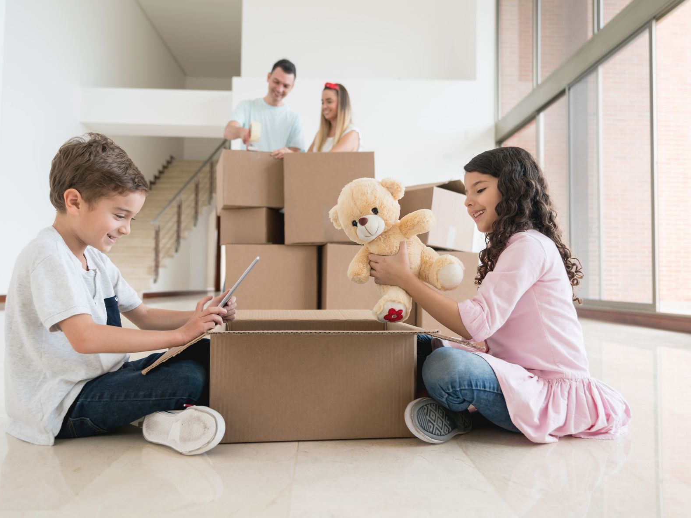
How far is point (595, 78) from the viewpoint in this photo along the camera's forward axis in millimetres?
4374

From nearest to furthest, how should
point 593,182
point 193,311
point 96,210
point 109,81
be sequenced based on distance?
point 96,210, point 193,311, point 593,182, point 109,81

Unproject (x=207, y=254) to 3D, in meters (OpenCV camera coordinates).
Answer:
(-2.41, -0.08, 9.58)

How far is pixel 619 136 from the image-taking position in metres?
4.05

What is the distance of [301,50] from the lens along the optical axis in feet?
22.2

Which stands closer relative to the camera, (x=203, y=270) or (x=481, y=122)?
(x=481, y=122)

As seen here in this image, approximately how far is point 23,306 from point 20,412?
21cm

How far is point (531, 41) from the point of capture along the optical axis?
5.85 metres

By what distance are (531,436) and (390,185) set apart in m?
0.59

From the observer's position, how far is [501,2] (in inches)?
254

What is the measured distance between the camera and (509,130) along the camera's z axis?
20.0 ft

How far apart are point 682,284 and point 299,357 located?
132 inches

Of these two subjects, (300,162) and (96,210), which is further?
(300,162)

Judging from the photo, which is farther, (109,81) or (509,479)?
(109,81)

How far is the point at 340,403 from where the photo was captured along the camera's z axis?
1.11 meters

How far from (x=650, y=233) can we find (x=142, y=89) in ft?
18.7

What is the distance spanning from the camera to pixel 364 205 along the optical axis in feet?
3.77

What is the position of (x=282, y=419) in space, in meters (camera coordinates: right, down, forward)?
(-0.13, 0.32, 1.09)

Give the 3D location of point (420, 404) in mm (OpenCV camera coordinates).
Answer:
(151, 292, 1101)

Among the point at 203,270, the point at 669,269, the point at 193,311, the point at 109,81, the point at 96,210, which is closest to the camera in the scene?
the point at 96,210

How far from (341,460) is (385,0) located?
6974 millimetres

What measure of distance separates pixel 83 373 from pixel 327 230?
1.34 m

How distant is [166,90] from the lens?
21.8 ft
